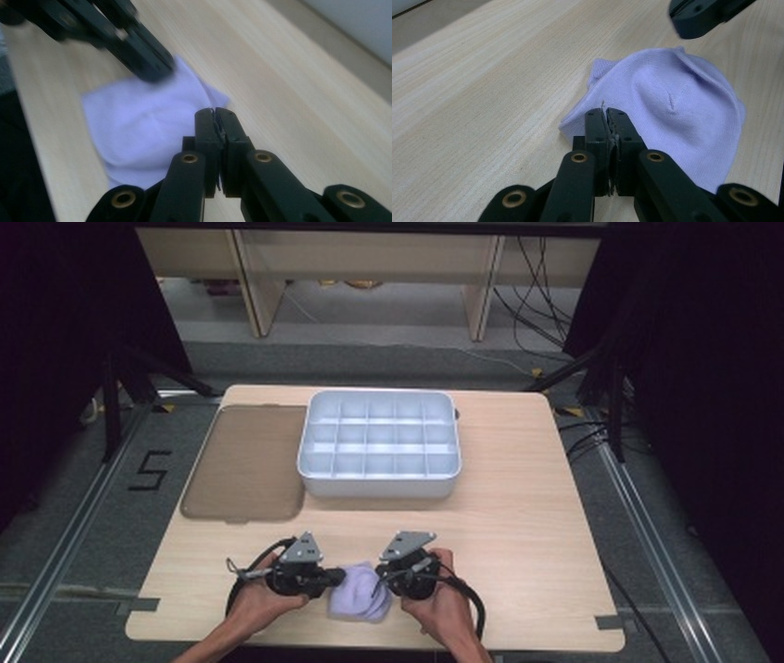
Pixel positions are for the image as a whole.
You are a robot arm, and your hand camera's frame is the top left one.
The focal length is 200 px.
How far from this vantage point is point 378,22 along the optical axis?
16.0 centimetres

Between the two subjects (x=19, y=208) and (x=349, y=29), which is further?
(x=19, y=208)

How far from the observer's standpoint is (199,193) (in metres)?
0.055

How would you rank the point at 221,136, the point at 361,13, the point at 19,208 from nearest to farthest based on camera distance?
the point at 221,136
the point at 361,13
the point at 19,208

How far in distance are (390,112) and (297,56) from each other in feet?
0.267

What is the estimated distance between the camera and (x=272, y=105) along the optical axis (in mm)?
160

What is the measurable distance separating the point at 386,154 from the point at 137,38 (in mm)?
188

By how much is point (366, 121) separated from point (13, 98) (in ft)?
1.314

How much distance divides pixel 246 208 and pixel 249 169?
0.052 ft

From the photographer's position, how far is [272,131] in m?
0.151

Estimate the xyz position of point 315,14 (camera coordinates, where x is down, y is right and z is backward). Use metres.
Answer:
(-0.095, 0.118, -0.201)

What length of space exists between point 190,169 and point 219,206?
7.9 centimetres

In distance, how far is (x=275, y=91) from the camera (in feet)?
0.539

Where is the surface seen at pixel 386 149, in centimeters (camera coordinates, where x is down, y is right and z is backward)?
(2.7, 13.6, -14.6)

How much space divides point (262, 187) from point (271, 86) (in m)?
0.124

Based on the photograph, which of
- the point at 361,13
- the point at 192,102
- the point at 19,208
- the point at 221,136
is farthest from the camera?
the point at 19,208

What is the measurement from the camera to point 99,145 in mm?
142

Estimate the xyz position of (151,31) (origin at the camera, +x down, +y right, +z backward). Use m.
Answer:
(-0.074, -0.041, -0.189)

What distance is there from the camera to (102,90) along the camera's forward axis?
16.1 cm

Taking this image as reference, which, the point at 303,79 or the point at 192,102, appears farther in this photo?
the point at 303,79

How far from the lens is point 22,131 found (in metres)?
0.249

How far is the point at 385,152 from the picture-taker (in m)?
0.145

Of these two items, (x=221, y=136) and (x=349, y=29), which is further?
(x=349, y=29)
